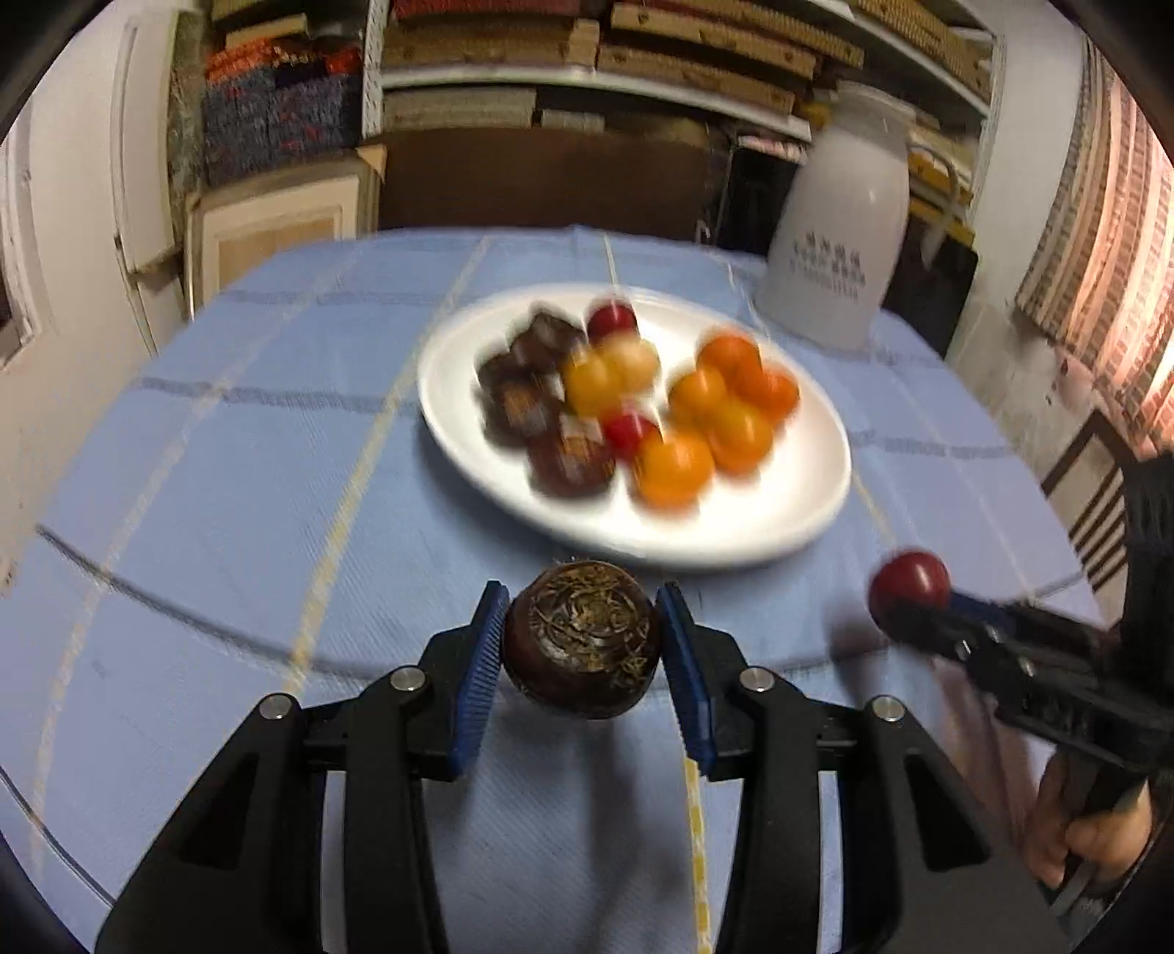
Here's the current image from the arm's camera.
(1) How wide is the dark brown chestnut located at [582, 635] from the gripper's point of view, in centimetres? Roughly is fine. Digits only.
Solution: 4
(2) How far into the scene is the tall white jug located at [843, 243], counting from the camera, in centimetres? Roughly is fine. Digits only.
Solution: 34
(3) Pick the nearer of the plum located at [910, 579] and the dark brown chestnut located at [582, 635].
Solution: dark brown chestnut
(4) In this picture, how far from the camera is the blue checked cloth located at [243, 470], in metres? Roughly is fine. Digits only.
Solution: 0.21
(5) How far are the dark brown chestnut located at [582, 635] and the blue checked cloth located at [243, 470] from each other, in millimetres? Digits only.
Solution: 234
